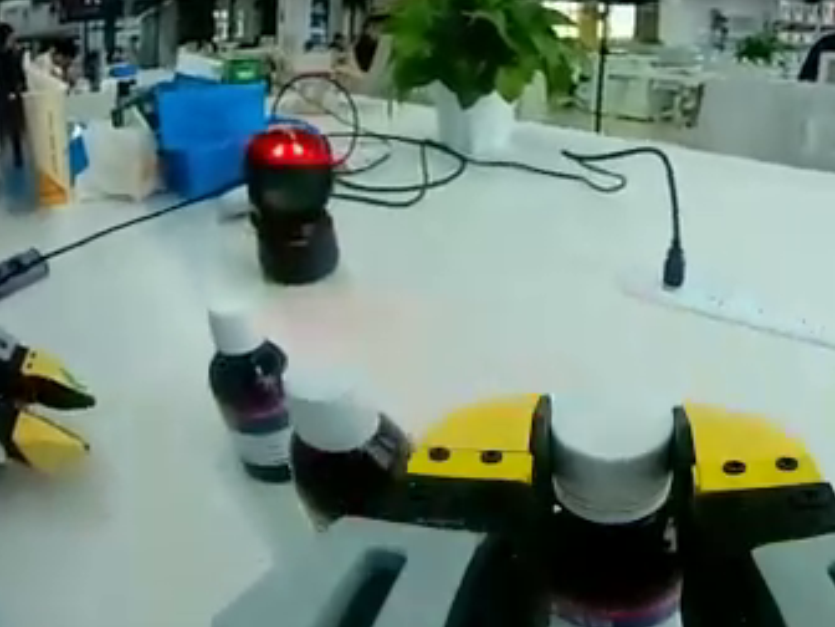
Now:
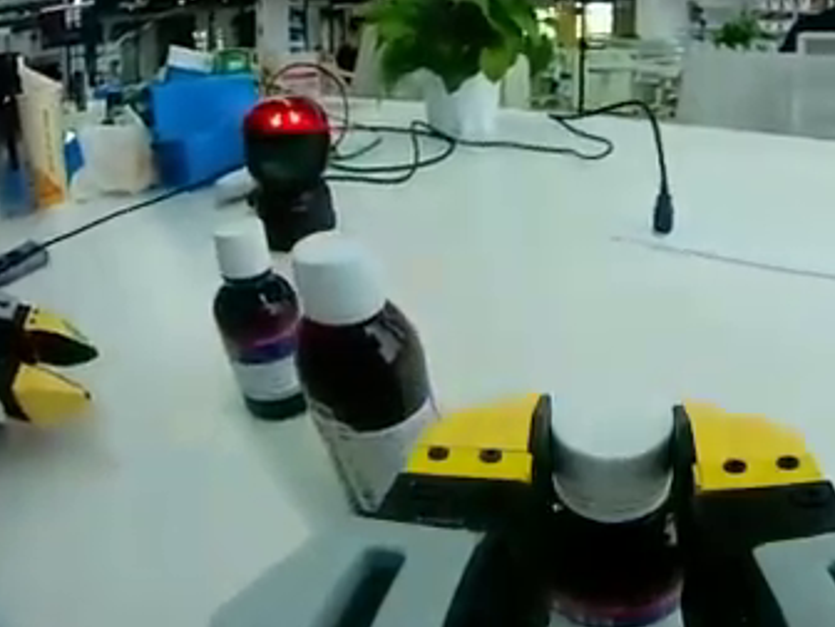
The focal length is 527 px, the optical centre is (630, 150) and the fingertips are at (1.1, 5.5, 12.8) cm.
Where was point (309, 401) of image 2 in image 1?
[294, 475]
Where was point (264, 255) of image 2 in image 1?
[258, 324]
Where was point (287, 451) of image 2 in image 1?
[277, 517]
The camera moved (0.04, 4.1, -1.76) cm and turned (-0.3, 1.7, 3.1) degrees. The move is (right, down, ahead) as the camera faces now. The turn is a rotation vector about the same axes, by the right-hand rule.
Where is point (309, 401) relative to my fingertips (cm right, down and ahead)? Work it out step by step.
Match in image 1: (294, 475)
Lens distortion: too large to triangulate
Depth ≈ 14.0 cm
Right of the camera ≈ -11.0 cm
Down from the camera ≈ 8.6 cm
From the fingertips = (right, down, depth) - fingertips = (-11.0, 8.6, 14.0) - (1.1, 5.5, 12.8) = (-12.1, 3.1, 1.2) cm
Between the fingers? no
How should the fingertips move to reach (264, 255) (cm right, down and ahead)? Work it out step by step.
Match in image 1: (258, 324)
Lens distortion: too large to triangulate
Depth ≈ 20.5 cm
Right of the camera ≈ -17.6 cm
Down from the camera ≈ 5.0 cm
From the fingertips = (right, down, depth) - fingertips = (-17.6, 5.0, 20.5) - (1.1, 5.5, 12.8) = (-18.7, -0.5, 7.7) cm
Between the fingers? no
